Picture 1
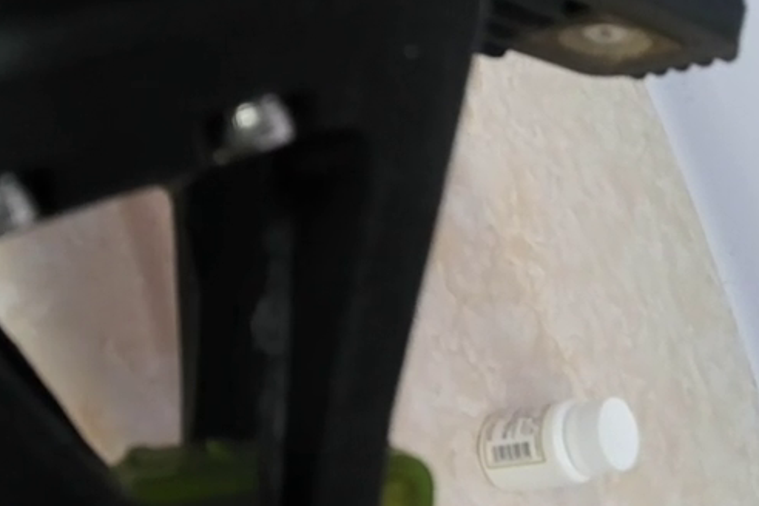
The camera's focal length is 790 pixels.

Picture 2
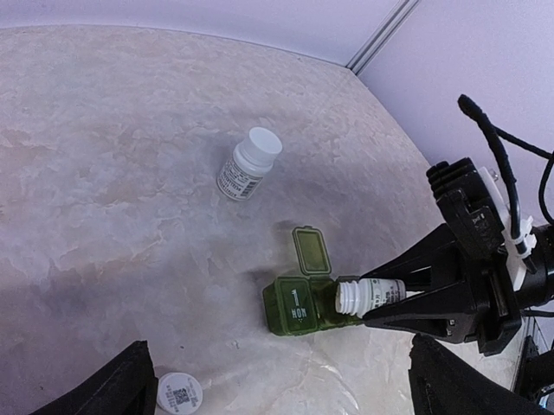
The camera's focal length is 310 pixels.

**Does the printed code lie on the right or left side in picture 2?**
left

